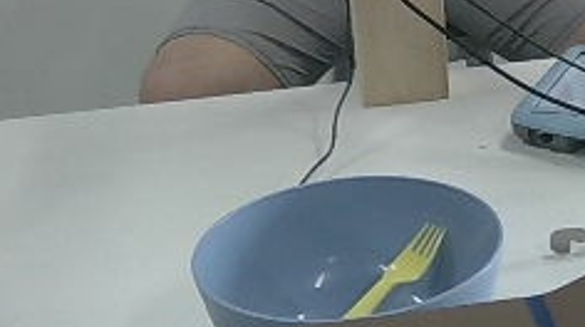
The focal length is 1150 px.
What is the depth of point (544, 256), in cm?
87.4
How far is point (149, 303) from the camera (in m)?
0.825
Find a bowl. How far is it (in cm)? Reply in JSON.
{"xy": [288, 261], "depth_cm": 78.5}
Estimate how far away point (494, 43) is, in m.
1.411
